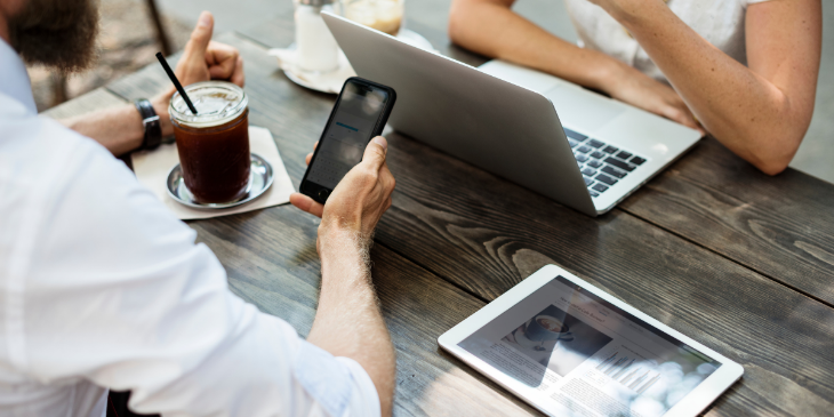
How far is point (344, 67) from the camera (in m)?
1.254
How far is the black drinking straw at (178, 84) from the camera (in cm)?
84.0
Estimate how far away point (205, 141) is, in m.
0.873
